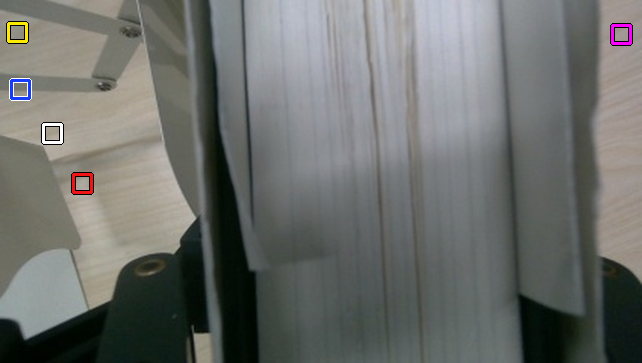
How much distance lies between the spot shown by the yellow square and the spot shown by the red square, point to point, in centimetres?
The direct distance between the spot shown by the yellow square and the spot shown by the red square works out to 12.4 centimetres.
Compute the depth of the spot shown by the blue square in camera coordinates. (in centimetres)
The spot shown by the blue square lies at roughly 15.9 centimetres from the camera.
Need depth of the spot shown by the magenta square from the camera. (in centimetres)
In camera coordinates, the spot shown by the magenta square has a depth of 27.3 centimetres.
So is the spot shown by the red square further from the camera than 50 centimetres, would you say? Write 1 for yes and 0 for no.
0
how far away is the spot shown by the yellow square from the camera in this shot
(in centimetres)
The camera is separated from the spot shown by the yellow square by 24.4 centimetres.
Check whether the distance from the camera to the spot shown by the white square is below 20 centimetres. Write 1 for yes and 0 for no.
0
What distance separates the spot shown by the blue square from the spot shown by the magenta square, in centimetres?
Measured in 3D, the distance from the spot shown by the blue square to the spot shown by the magenta square is 42.1 centimetres.
